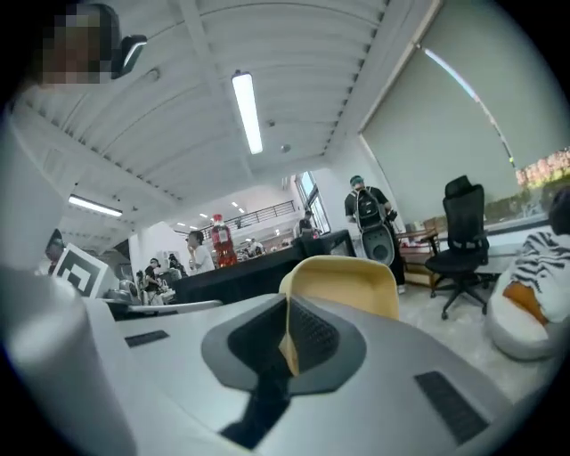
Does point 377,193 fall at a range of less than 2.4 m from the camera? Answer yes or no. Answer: yes
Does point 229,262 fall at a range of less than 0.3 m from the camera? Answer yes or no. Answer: no
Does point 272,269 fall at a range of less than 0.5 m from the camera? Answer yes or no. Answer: yes
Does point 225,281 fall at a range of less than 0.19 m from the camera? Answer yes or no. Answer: no
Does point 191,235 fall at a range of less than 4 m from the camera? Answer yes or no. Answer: yes
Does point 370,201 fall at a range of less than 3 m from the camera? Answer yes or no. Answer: yes
